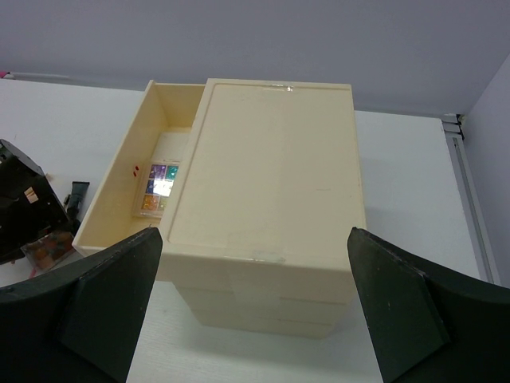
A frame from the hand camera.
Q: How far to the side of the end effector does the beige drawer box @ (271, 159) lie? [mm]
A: 17 mm right.
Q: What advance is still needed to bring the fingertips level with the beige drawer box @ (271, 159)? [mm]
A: 134 mm.
